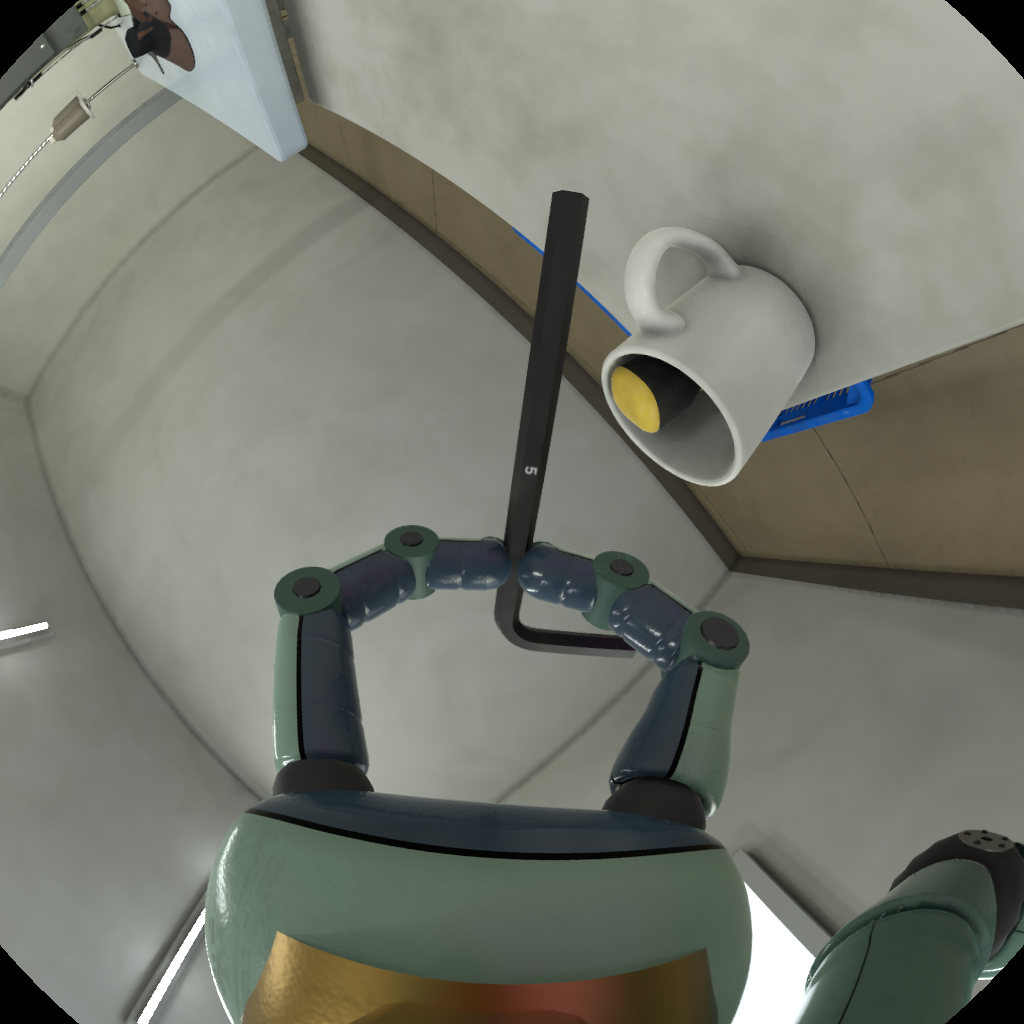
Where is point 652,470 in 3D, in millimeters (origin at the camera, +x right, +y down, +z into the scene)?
(639, -189, 1757)

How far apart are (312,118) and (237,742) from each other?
3.417m

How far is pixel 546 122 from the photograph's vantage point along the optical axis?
161 millimetres

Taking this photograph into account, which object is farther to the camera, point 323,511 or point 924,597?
point 323,511

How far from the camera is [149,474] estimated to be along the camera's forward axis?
145.8 centimetres

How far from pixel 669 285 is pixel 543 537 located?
4.924 feet

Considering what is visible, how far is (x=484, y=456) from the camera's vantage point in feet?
5.494

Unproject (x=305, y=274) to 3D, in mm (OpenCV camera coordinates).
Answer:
(-1033, -1188, 1597)

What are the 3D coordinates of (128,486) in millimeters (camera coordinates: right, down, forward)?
(-2004, -133, 1435)

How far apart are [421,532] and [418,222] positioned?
7.306 feet

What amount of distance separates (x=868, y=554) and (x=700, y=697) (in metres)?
1.519

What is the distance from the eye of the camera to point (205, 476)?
1507mm

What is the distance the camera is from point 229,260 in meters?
1.539

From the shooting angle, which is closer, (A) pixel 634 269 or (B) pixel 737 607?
(A) pixel 634 269

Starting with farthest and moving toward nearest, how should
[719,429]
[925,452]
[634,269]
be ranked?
[925,452], [719,429], [634,269]

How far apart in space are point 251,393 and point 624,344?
76.22 inches

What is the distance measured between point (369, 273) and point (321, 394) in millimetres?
655

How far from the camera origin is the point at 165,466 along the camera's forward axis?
1.475 m

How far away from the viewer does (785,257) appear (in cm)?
13.5

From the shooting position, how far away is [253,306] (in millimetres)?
1557

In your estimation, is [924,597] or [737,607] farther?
[737,607]

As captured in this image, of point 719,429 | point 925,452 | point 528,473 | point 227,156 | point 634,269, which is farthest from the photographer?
point 227,156

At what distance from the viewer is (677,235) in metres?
0.129
